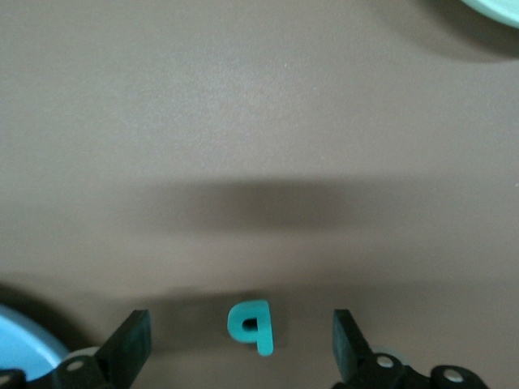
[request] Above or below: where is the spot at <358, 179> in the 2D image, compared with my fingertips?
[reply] above
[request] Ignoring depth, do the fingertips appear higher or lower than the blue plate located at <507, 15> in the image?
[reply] lower
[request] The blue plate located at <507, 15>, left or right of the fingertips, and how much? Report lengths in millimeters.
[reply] right 121 millimeters
